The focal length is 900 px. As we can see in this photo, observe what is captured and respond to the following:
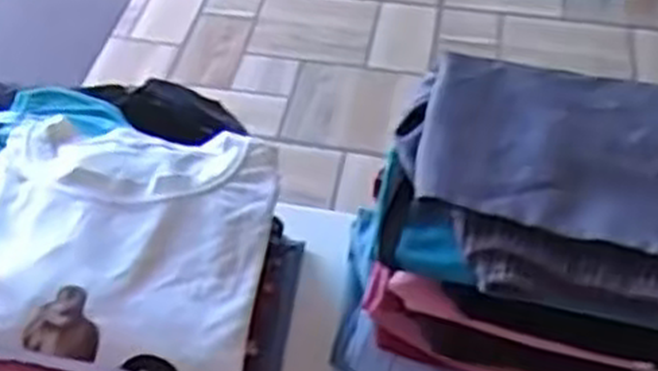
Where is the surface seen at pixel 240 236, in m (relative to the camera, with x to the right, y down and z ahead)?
(-0.063, 0.036, 0.631)

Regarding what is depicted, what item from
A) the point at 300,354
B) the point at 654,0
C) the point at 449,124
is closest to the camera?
the point at 449,124

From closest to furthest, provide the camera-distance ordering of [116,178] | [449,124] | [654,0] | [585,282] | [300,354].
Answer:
[585,282], [449,124], [116,178], [300,354], [654,0]

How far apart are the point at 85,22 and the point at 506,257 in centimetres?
194.8

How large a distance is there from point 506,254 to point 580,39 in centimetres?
193.7

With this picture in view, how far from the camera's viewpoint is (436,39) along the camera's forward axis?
229.8 cm

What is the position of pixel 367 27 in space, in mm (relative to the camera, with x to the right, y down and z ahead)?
(90, -400, 2340)

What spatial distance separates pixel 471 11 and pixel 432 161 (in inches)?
75.34

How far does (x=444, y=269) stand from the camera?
0.566 metres

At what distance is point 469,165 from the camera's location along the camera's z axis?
556 mm

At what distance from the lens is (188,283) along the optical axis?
0.591 metres

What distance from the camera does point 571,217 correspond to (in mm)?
533

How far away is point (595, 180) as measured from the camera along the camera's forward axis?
1.837ft

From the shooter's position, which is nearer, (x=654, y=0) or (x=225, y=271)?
(x=225, y=271)

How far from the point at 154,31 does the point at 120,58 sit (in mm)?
143

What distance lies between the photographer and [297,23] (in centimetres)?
234.4

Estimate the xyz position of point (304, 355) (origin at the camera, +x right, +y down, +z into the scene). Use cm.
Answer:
(-2.1, 13.7, 72.8)

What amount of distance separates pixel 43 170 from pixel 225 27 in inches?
67.46

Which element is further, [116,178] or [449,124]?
[116,178]

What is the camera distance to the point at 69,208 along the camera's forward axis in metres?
0.614

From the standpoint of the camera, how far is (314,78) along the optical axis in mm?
2156

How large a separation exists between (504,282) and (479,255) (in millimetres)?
21

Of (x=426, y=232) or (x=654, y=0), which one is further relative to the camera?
(x=654, y=0)
